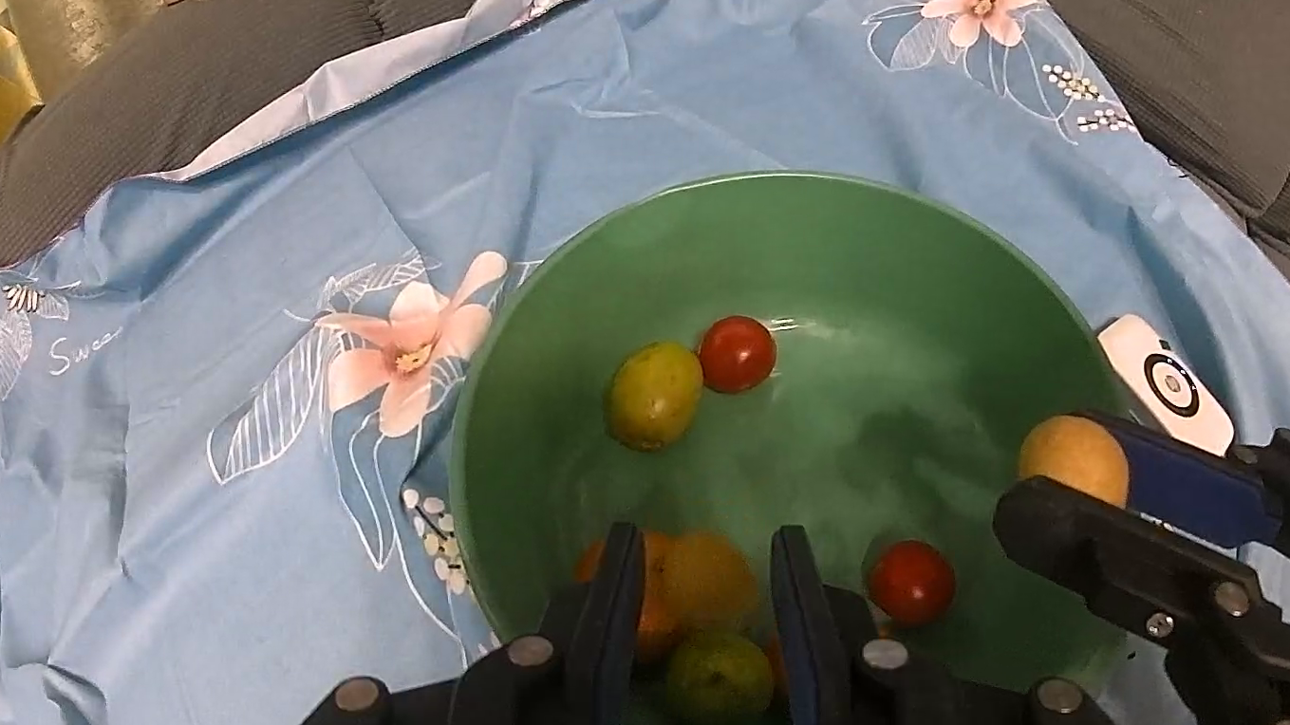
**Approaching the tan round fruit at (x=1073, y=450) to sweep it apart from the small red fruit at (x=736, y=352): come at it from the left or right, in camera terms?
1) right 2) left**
2

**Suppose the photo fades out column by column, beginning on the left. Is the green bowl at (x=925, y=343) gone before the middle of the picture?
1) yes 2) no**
2

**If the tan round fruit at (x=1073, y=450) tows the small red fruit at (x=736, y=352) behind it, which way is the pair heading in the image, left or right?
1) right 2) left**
1

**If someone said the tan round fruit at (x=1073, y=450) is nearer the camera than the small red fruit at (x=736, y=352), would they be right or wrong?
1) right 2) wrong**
1

